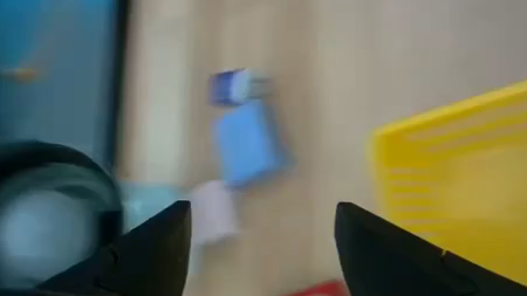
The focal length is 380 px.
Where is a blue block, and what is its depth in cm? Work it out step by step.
Position in the image: (248, 143)
Edges: (232, 110), (258, 178)
Span in pixels = sqrt((258 - 232)**2 + (178 - 110)**2) = 73 px
Real span ~ 5.9 cm
Distance from the camera = focal length * real span / span in pixels = 380 * 5.9 / 73 = 30.7 cm
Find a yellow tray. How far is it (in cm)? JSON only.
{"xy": [487, 163], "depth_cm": 21.4}
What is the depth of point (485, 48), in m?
0.22
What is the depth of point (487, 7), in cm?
22.6
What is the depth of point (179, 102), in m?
0.38
